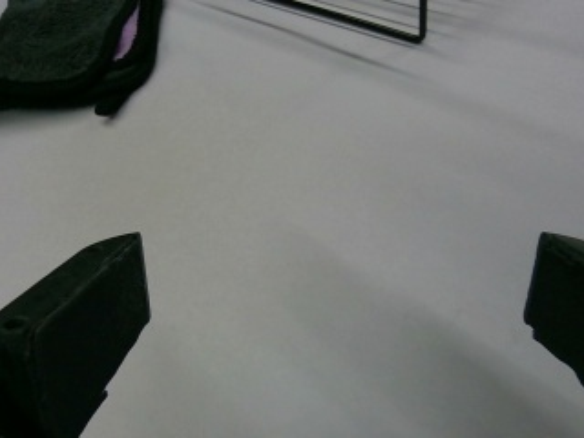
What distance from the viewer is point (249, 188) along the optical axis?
19.3cm

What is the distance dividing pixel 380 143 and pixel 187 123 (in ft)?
0.378

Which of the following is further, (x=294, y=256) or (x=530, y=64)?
(x=530, y=64)

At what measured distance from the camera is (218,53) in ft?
0.891

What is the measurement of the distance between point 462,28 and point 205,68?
0.531 ft

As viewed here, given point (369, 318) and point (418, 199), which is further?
point (418, 199)

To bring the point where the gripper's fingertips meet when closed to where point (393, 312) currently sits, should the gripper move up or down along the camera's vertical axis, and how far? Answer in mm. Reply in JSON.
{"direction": "down", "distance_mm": 25}

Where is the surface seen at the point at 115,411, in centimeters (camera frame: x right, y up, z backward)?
(-6.4, -7.0, -14.3)

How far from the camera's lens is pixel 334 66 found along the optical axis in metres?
0.234

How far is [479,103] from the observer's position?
0.191m

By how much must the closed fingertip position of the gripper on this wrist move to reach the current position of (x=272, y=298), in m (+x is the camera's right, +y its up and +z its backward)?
(-0.018, -0.023, -0.044)

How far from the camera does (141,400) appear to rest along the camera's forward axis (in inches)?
5.66

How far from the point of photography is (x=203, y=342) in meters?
0.152

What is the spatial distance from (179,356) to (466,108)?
17.0cm

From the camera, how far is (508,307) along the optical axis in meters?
0.133

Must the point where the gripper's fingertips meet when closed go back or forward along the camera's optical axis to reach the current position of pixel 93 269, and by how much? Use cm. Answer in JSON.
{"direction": "back", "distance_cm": 3.8}

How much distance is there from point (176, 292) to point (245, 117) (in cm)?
10.8

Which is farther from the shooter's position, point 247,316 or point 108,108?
point 108,108

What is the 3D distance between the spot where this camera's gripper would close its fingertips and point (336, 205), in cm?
6.5

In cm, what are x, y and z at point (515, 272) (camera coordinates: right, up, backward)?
(8.0, -1.9, -13.9)

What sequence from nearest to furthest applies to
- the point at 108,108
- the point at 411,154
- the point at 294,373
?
the point at 294,373
the point at 411,154
the point at 108,108

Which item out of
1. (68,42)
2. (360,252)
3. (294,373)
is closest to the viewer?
(294,373)

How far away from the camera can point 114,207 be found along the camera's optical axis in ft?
0.681

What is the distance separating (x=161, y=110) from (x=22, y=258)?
114 millimetres

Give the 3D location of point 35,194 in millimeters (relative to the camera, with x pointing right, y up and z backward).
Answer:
(-147, 14, -228)

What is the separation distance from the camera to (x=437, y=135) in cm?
18.5

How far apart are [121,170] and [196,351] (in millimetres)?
122
